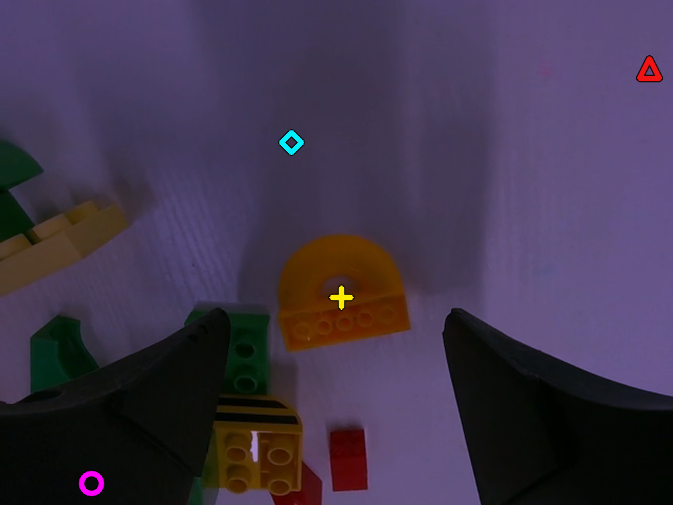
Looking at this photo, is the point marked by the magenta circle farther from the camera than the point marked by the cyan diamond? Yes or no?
no
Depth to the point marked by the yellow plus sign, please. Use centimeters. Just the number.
15.7
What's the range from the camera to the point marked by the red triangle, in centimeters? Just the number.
13.2
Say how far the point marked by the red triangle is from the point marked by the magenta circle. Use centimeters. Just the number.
18.3
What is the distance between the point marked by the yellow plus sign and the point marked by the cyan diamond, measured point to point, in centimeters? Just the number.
5.9
